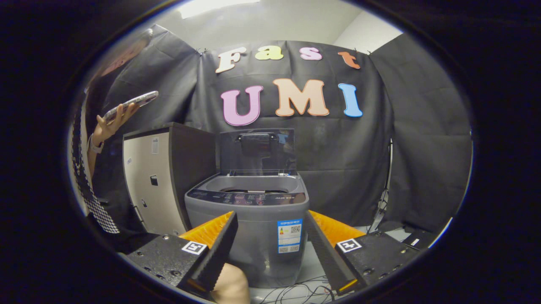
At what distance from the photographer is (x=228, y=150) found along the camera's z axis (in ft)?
2.070

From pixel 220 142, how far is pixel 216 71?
76.1 cm

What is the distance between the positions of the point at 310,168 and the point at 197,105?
94.3 cm

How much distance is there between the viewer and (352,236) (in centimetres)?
8.0

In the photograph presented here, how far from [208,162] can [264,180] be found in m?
0.278

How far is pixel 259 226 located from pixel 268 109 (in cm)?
72.5

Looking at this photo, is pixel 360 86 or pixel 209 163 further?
pixel 360 86

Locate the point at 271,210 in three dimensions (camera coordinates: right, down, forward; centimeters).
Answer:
(-0.6, 15.5, 33.3)

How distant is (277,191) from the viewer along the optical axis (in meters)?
0.614

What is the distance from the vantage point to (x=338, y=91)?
0.778 meters

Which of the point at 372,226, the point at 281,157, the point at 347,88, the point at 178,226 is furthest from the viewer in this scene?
the point at 372,226

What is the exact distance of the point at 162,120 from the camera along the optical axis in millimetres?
635

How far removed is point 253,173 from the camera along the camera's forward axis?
0.637 m

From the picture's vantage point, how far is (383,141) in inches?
31.32

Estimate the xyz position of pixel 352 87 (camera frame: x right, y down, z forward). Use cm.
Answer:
(57.6, -59.2, 77.7)

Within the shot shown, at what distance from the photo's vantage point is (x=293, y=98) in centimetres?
77.8

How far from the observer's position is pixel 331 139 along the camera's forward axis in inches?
31.68

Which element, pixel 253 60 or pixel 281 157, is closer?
pixel 281 157

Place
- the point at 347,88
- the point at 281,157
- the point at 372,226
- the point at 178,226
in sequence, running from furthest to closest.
the point at 372,226
the point at 347,88
the point at 281,157
the point at 178,226

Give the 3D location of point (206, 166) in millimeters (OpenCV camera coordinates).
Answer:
(-308, 47, 576)

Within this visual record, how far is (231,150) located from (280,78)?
64.2 centimetres

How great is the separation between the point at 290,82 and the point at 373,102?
2.154ft

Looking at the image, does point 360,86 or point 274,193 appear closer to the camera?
point 274,193
